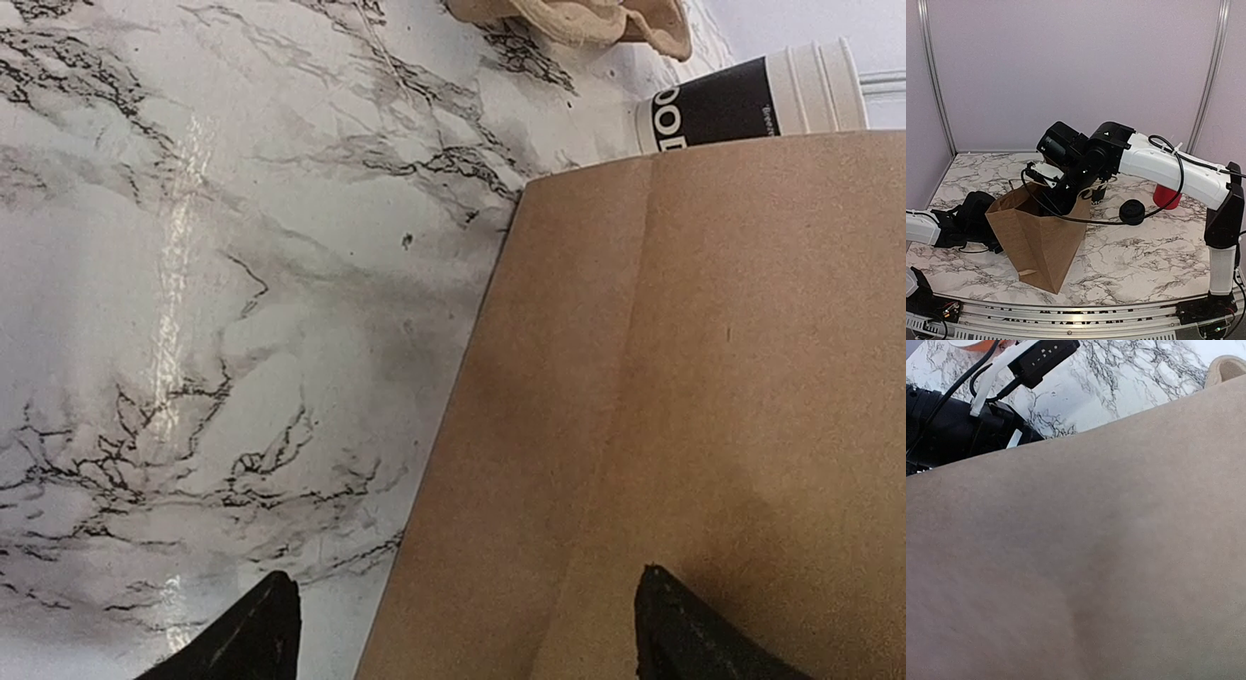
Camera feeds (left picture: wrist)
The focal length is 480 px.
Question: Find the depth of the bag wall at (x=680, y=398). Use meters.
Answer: Around 0.111 meters.

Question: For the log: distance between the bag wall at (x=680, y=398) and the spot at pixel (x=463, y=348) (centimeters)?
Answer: Around 8.2 centimeters.

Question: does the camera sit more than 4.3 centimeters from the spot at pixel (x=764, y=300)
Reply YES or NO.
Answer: YES

